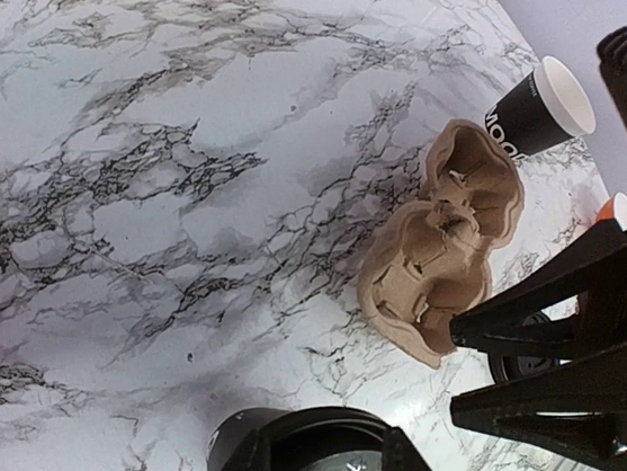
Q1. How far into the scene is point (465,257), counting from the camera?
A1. 27.5 cm.

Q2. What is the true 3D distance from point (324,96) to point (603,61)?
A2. 25.9 cm.

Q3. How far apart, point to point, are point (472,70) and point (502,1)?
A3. 37.3 cm.

